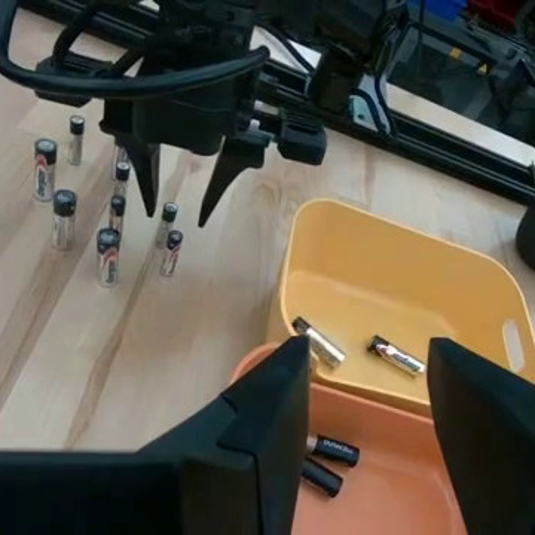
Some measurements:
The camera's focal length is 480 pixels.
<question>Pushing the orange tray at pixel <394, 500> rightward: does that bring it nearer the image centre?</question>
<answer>No.</answer>
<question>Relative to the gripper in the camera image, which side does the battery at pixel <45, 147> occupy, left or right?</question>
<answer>Left.</answer>
